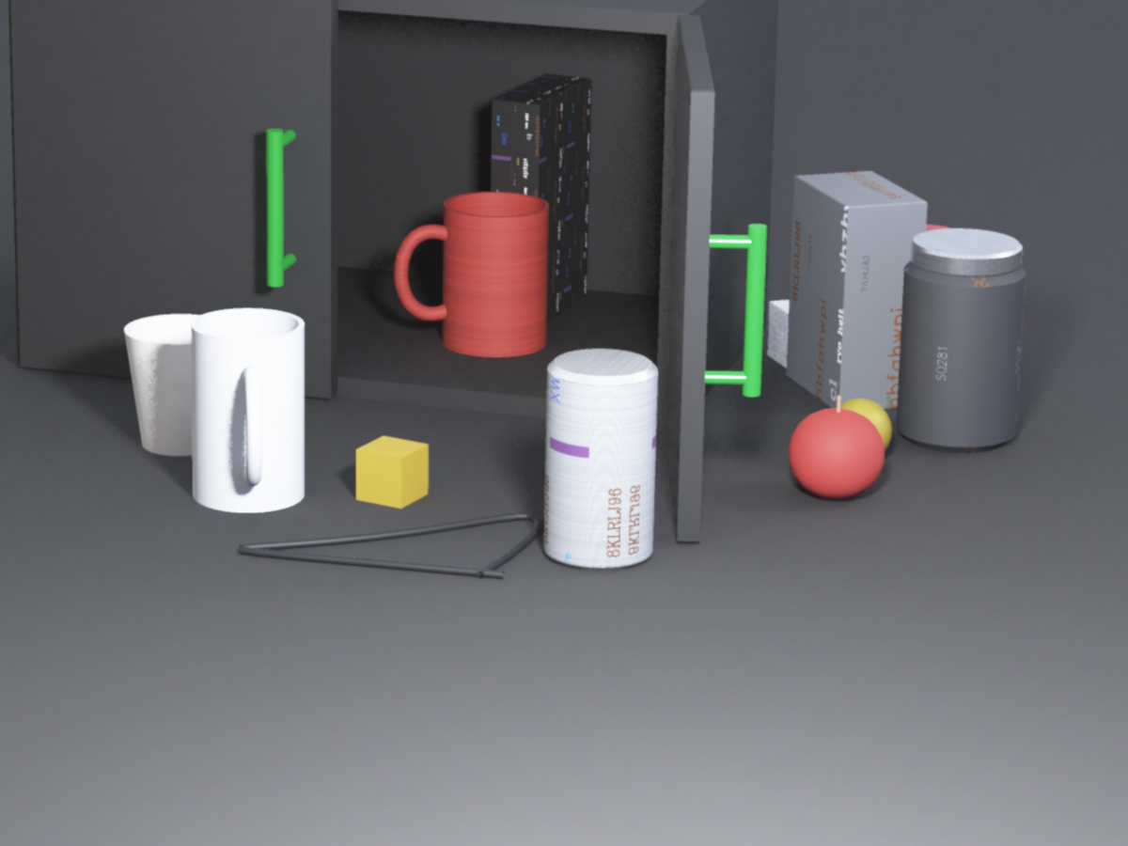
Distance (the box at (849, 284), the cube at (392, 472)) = 1.2 feet
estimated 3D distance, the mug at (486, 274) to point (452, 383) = 0.3 feet
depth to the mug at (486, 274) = 8.3 feet
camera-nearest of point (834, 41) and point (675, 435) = point (675, 435)
